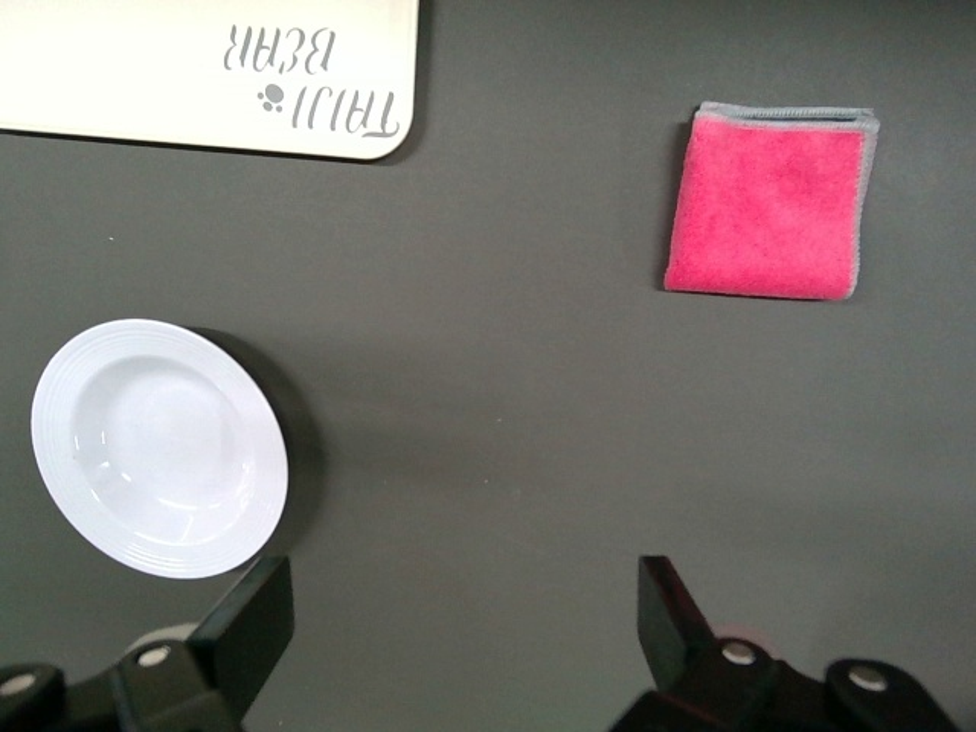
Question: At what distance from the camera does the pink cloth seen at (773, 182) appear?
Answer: 38.0 centimeters

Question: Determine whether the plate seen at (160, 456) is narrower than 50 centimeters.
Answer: Yes

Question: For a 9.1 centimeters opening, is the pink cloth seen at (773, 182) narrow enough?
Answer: No

